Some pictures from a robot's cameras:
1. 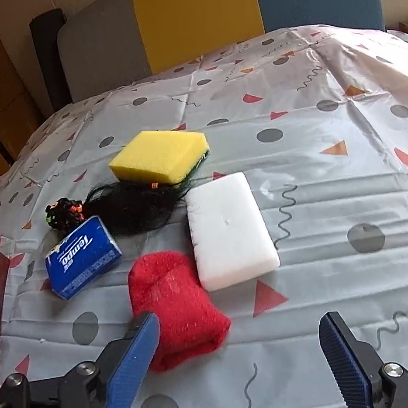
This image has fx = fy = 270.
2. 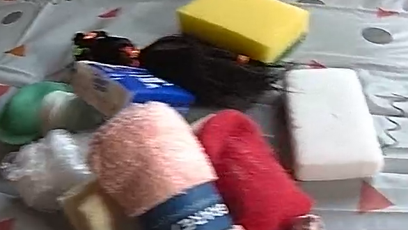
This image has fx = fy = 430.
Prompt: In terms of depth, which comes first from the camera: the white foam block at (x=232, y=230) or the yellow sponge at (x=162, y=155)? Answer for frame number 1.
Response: the white foam block

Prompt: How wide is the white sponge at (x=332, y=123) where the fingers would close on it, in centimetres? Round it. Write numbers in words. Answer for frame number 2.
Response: six centimetres

